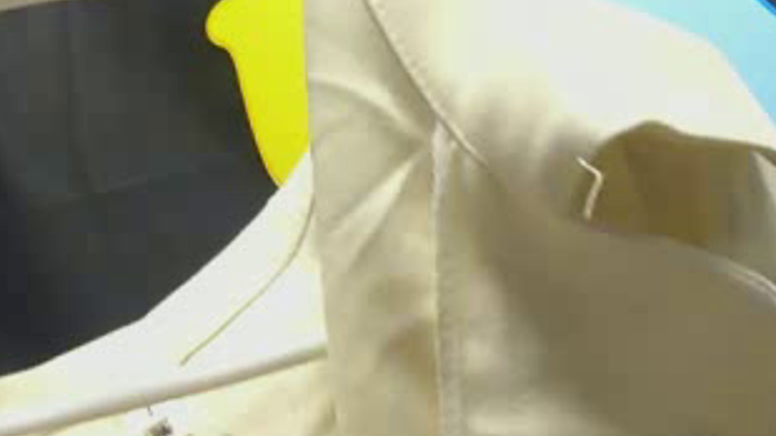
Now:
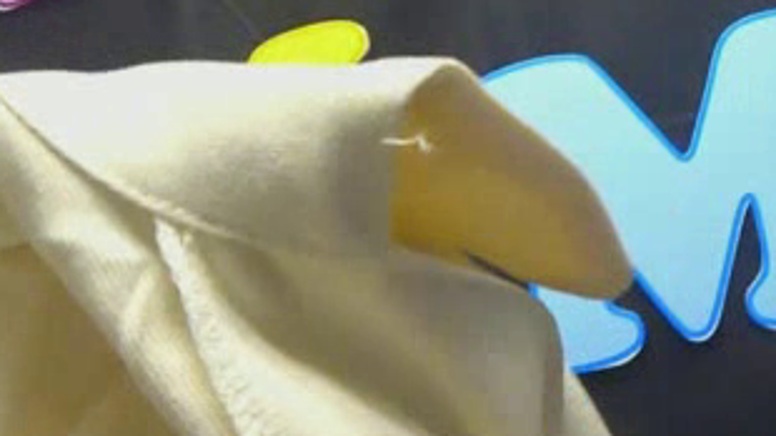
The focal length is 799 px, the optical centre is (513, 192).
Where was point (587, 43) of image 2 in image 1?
out of view
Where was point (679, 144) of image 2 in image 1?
out of view
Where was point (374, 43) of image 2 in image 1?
out of view
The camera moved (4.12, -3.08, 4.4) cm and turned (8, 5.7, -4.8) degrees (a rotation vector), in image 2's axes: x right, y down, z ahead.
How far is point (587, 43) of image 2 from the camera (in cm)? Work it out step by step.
Match in image 1: out of view, so can't triangulate
Depth ≈ 74.6 cm
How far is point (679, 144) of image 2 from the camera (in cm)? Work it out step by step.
Match in image 1: out of view, so can't triangulate
Depth ≈ 72.3 cm
